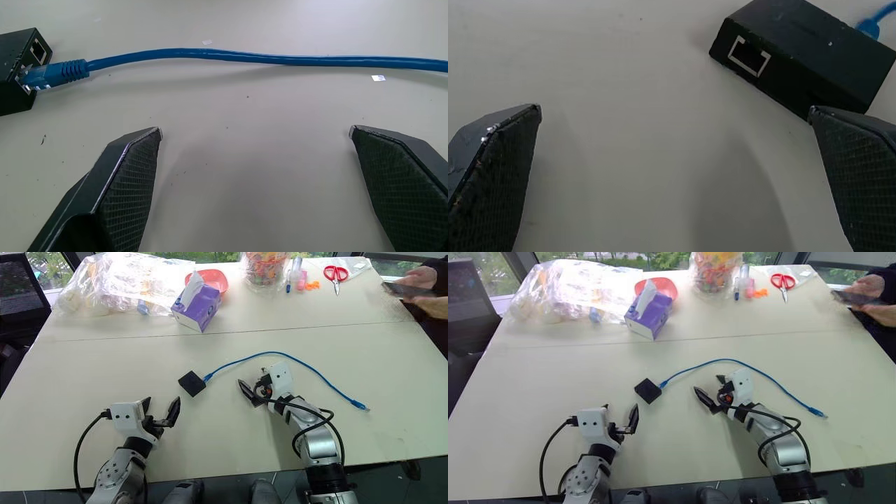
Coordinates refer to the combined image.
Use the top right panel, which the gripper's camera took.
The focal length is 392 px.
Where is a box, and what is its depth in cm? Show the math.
Position in the image: (802, 53)
Opposite edges: (728, 16), (873, 99)
Size in the image = √((873 - 728)² + (99 - 16)²) = 167 px
Actual size ≈ 5.6 cm
Distance = focal length × actual size / size in the image = 392 × 5.6 / 167 = 13.1 cm
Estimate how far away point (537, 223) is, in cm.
9.2
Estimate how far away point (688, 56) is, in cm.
15.1
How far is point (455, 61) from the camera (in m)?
0.120
